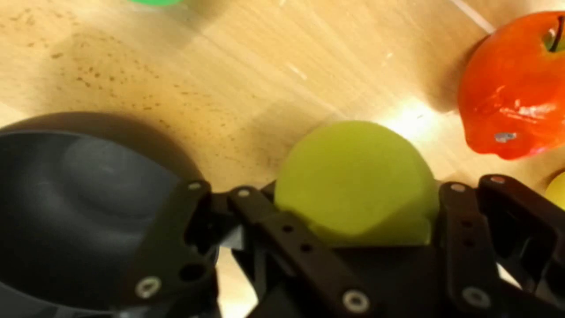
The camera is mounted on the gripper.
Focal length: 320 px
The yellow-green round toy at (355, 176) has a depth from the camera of 0.112 m.
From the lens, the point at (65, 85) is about 0.217 m away.
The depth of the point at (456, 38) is 0.210 m.
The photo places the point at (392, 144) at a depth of 0.118 m.
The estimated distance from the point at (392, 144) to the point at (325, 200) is 0.033 m.
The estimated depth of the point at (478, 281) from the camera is 0.071 m.
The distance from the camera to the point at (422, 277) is 0.081 m.
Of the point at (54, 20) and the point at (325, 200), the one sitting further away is the point at (54, 20).
